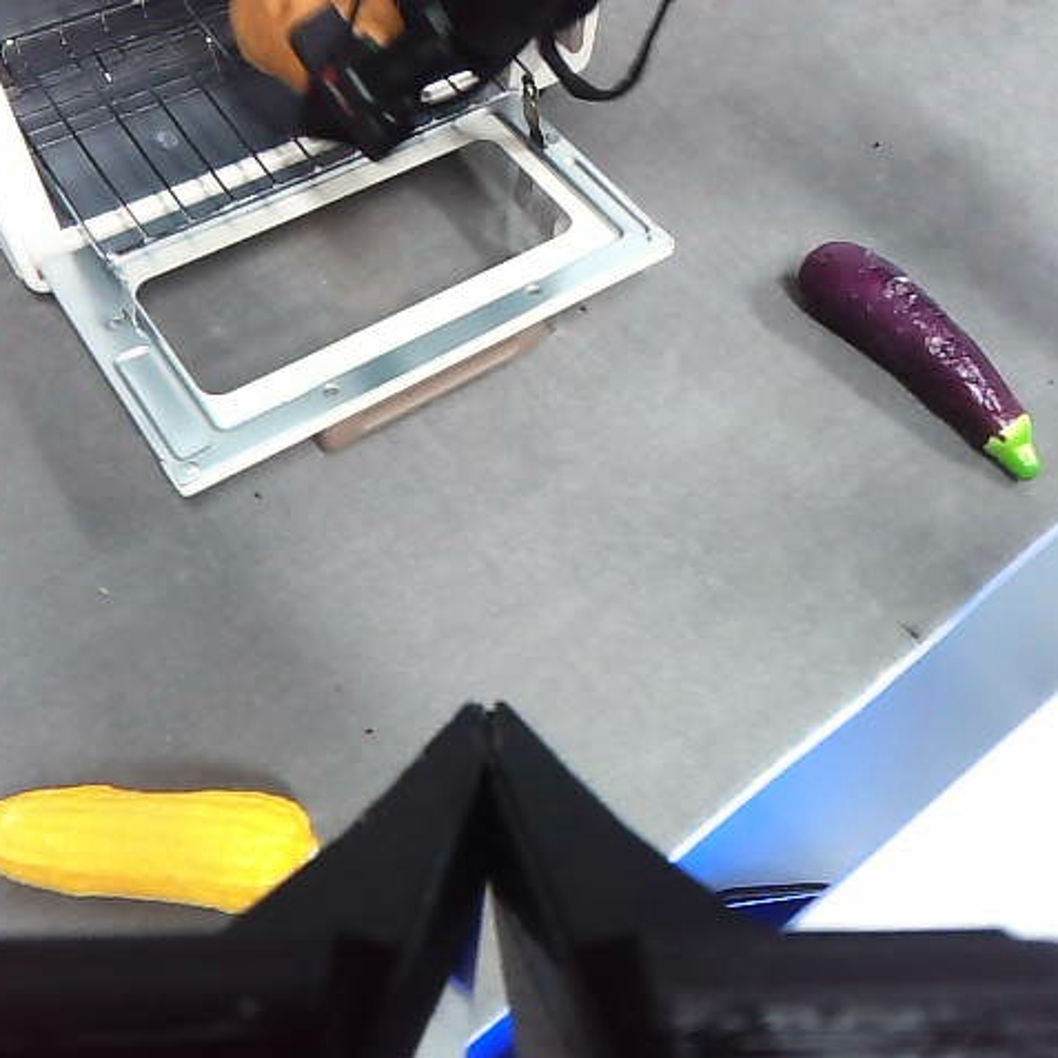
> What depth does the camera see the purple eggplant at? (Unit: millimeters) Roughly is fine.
~559 mm
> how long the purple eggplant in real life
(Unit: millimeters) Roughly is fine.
~154 mm
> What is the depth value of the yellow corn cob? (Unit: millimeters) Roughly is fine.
~390 mm
